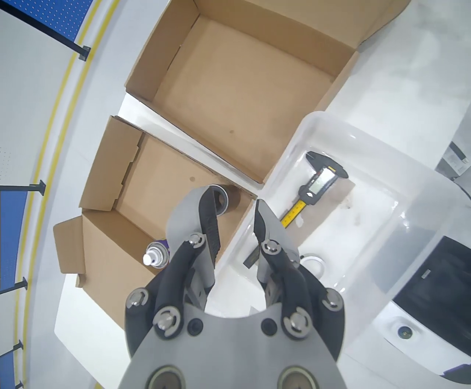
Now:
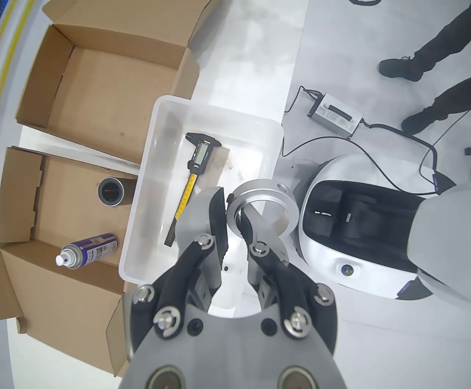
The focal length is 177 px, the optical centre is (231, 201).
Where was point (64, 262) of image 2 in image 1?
[151, 262]
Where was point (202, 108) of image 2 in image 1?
[363, 139]
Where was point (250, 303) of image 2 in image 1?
hidden
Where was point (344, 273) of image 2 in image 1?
[400, 335]
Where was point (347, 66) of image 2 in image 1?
out of view
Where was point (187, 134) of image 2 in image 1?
[308, 152]
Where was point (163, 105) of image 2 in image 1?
[311, 122]
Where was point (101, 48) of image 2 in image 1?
[232, 25]
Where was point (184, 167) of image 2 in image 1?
[292, 188]
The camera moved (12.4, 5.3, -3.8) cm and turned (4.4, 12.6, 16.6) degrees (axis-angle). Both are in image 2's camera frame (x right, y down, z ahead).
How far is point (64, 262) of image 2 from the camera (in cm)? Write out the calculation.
Same point in image 1: (151, 262)
Lens distortion: too large to triangulate
Depth by eye ≈ 26.2 cm
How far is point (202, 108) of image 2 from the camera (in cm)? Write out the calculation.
Same point in image 1: (363, 139)
Lens distortion: too large to triangulate
Depth by eye ≈ 26.5 cm
